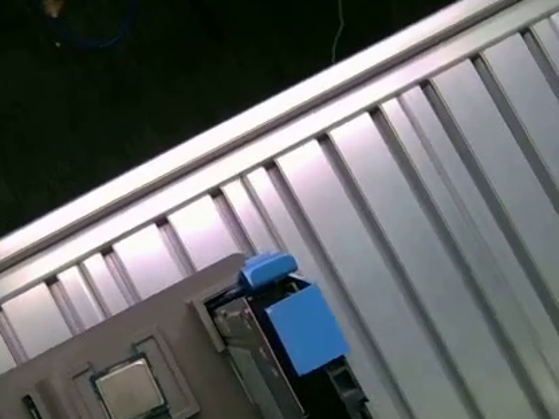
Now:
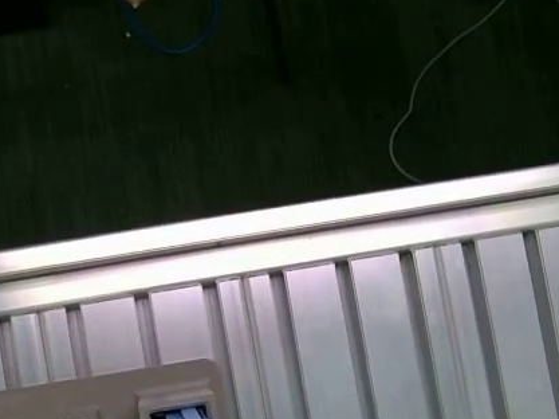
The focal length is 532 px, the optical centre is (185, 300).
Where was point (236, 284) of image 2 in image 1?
[238, 183]
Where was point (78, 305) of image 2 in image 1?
[110, 246]
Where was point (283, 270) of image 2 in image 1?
[274, 159]
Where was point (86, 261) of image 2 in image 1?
[104, 206]
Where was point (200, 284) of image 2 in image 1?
[208, 194]
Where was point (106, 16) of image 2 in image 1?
[32, 33]
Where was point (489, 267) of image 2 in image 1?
[451, 99]
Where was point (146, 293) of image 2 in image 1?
[165, 217]
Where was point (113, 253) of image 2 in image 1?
[125, 192]
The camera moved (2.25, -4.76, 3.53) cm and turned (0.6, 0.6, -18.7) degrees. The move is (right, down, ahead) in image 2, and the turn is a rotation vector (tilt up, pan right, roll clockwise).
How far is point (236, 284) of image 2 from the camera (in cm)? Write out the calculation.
Same point in image 1: (238, 183)
Lens distortion: small
Corrected for the turn = (238, 183) rotated by (-0.6, -0.6, 18.7) degrees = (266, 211)
Parallax in y = 211 - 284 = -73 px
Pixels from centre = 211 - 300 = -89 px
Depth = (focal length * move down - pixels from centre * move ahead) / parallax = (532 * (-4.76) - (-89) * 3.53) / (-73) = (-2532.32 - (-314.17)) / (-73) = -2218.15 / (-73) = 30.4 cm
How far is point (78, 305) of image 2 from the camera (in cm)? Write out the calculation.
Same point in image 1: (110, 246)
Lens distortion: small
Corrected for the turn = (110, 246) rotated by (-0.6, -0.6, 18.7) degrees = (125, 229)
Parallax in y = 229 - 305 = -76 px
Pixels from centre = 229 - 300 = -71 px
Depth = (focal length * move down - pixels from centre * move ahead) / parallax = (532 * (-4.76) - (-71) * 3.53) / (-76) = (-2532.32 - (-250.63)) / (-76) = -2281.69 / (-76) = 30.0 cm
